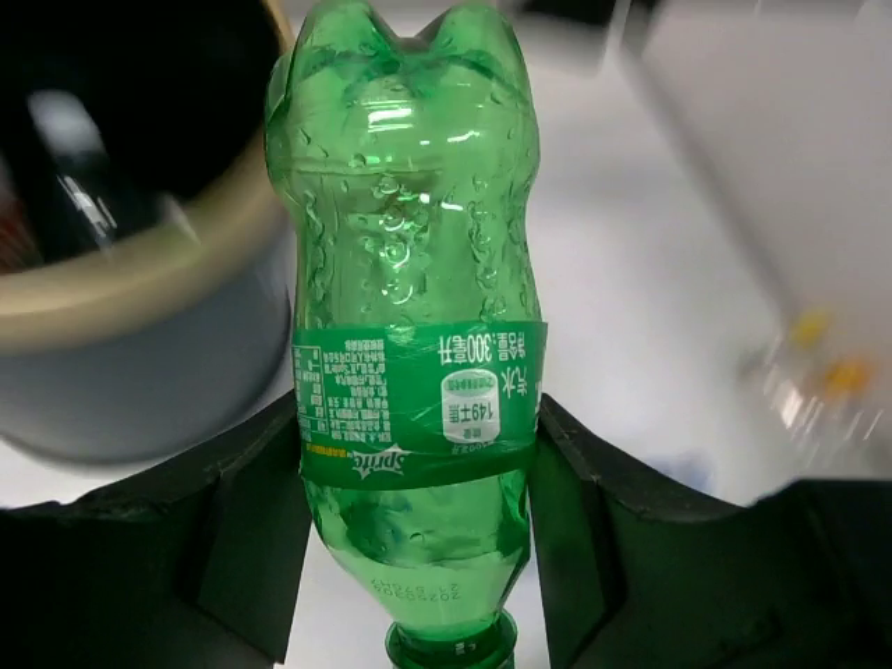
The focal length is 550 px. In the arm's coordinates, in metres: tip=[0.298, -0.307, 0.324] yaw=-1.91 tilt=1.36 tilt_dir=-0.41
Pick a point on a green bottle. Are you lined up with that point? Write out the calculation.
Green bottle: pixel (404, 237)
Where the gripper would land, going straight down: (423, 400)
Offset right in the image ≈ -0.019 m
Offset up in the image ≈ 0.015 m
Image right, in the arm's axes = (cos(yaw), sin(yaw)) = (cos(-1.91), sin(-1.91)) = (-0.333, -0.943)
Image up, in the arm's axes = (-sin(yaw), cos(yaw)) = (0.943, -0.333)
Move = offset right · image right + offset up · image up = -0.019 · (-0.333, -0.943) + 0.015 · (0.943, -0.333) = (0.020, 0.013) m
New position = tip + move = (0.298, -0.307) + (0.020, 0.013) = (0.318, -0.294) m
Distance to move = √(0.020² + 0.013²) = 0.024 m
Lined up (within 0.02 m)? 0.024 ≥ 0.02, so no
